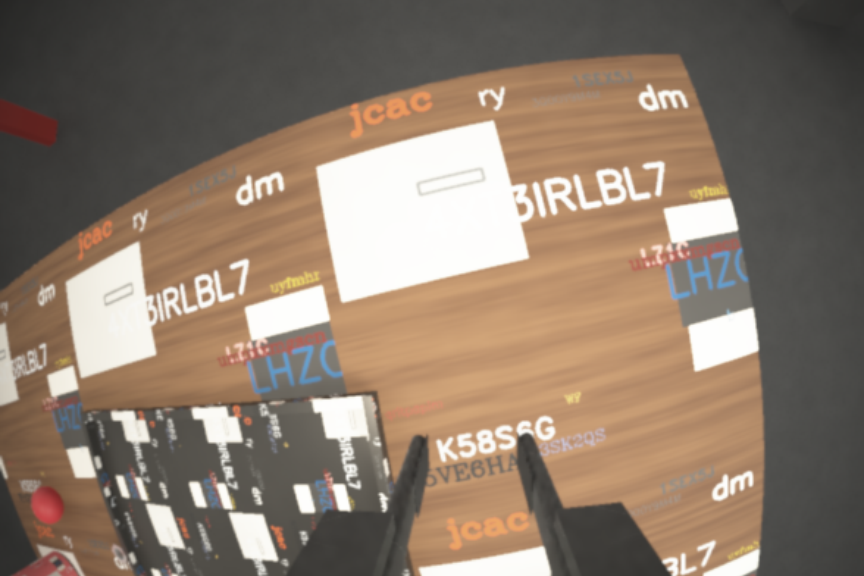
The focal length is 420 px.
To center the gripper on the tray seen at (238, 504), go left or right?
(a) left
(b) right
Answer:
(a) left
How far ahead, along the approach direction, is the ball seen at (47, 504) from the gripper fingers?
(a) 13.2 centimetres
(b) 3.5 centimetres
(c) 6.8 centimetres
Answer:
(c) 6.8 centimetres
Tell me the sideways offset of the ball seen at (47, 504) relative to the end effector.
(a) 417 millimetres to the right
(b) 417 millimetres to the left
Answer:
(b) 417 millimetres to the left
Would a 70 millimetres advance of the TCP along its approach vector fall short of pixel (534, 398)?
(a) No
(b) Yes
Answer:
(b) Yes
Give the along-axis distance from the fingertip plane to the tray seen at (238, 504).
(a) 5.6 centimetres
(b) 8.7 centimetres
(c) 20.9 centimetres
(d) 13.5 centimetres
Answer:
(b) 8.7 centimetres
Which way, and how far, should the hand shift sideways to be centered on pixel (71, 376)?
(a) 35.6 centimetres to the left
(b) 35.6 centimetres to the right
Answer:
(a) 35.6 centimetres to the left
